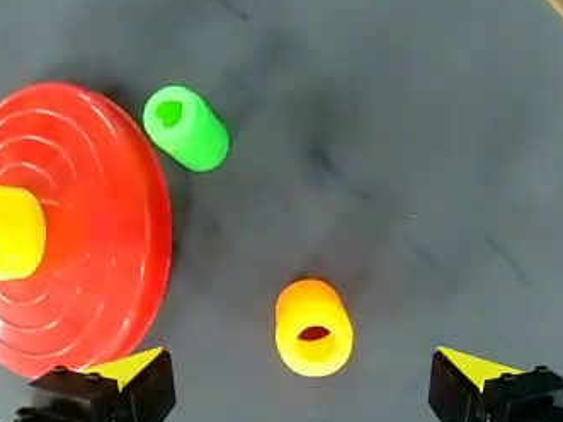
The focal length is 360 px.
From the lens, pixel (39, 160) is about 0.158 m away.
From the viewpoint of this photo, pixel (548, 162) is 0.168 m away.
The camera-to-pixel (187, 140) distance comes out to 0.134 m.
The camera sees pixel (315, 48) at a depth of 0.178 m.
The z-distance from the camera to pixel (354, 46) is 0.177 m.
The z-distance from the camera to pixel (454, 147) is 0.172 m.
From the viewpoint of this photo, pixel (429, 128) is 0.173 m away.
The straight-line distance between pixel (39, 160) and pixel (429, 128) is 0.205 m.
